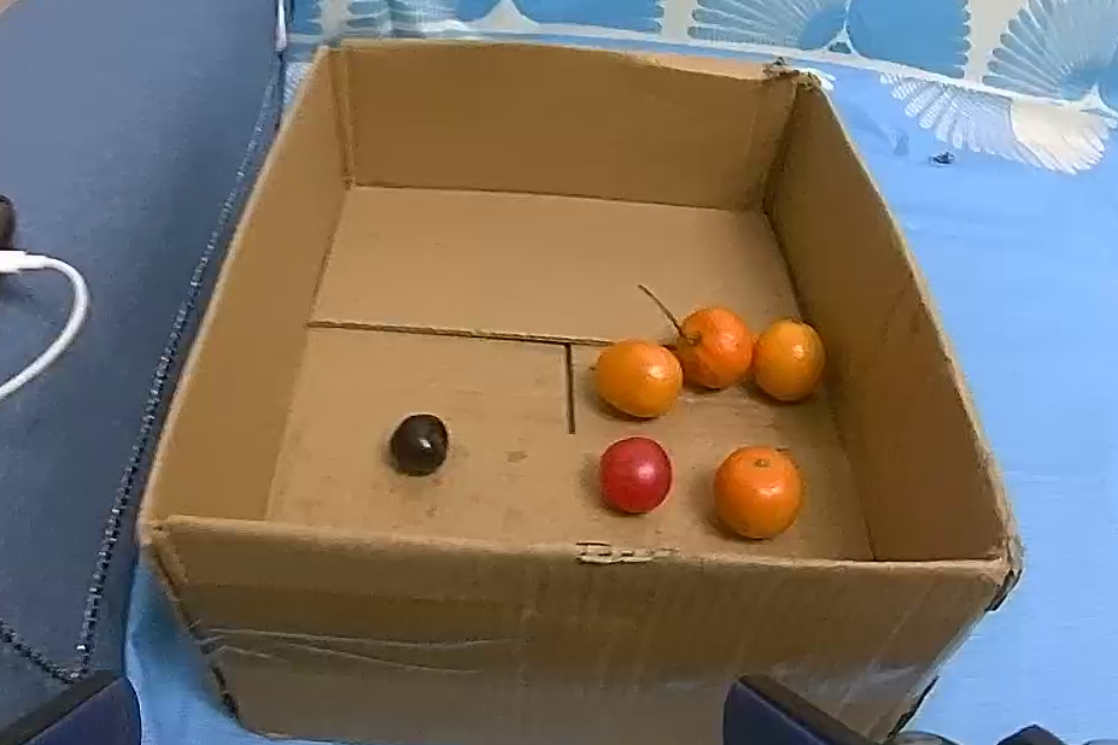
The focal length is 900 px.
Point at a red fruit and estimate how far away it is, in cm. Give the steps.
Pixel: (637, 474)
Edge pixels: (636, 435), (636, 515)
Apparent size = 515 − 435 = 80 px
True size ≈ 3.3 cm
Distance = focal length × true size / apparent size = 900 × 3.3 / 80 = 37.1 cm
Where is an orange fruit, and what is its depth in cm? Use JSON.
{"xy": [757, 492], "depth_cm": 35.0}
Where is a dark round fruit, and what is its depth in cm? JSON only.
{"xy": [420, 444], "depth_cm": 38.6}
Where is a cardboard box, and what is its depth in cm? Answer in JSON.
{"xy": [583, 625], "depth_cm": 27.2}
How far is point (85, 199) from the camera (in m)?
0.37
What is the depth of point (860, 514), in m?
0.37
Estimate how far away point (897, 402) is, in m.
0.34
